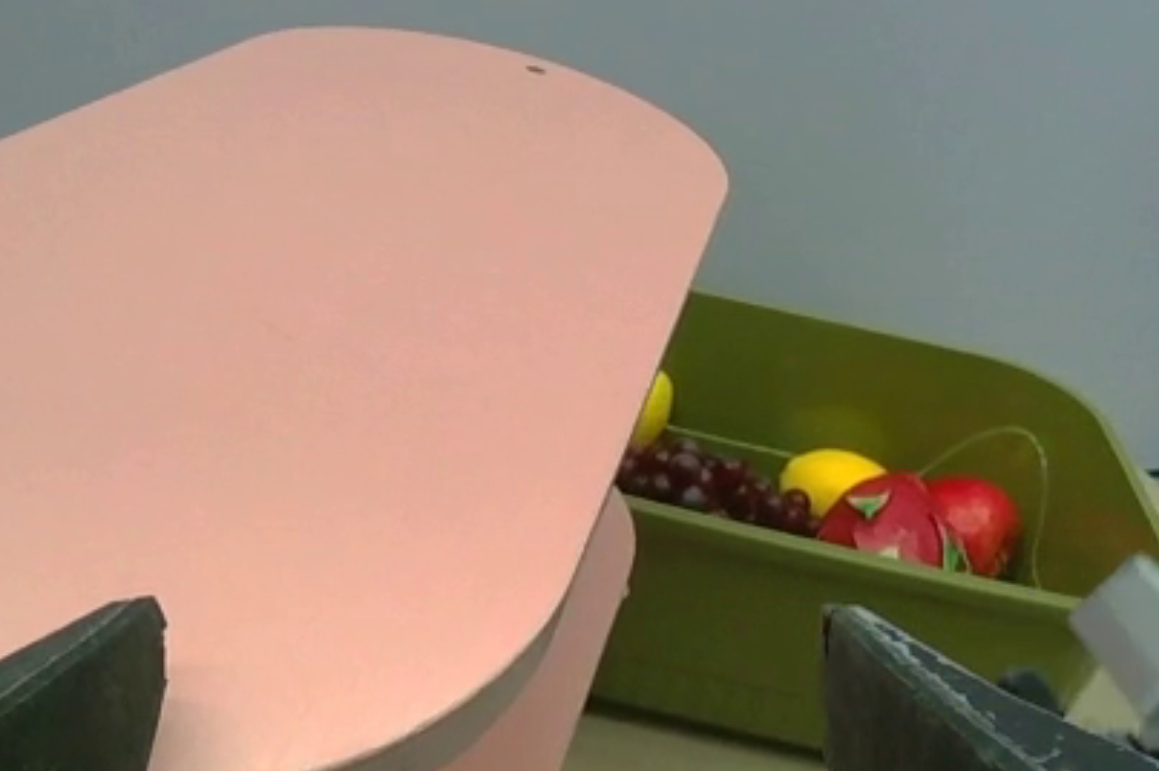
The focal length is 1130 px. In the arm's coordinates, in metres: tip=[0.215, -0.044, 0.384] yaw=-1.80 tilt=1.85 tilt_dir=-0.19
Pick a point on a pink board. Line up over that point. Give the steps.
Pink board: at (277, 340)
Where the gripper would land: (466, 739)
Offset right in the picture: about -0.046 m
Offset up in the picture: about 0.101 m
Picture right, in the arm's axes = (cos(yaw), sin(yaw)) = (cos(-1.80), sin(-1.80)) = (-0.227, -0.974)
Picture up, in the arm's axes = (-sin(yaw), cos(yaw)) = (0.974, -0.227)
Move = offset right * picture right + offset up * picture up = -0.046 * (-0.227, -0.974) + 0.101 * (0.974, -0.227) = (0.109, 0.022) m
New position = tip + move = (0.215, -0.044) + (0.109, 0.022) = (0.324, -0.022) m
Distance to move = sqrt(0.109^2 + 0.022^2) = 0.111 m
Lined up before the move (within 0.02 m)? 0.111 >= 0.02, so no
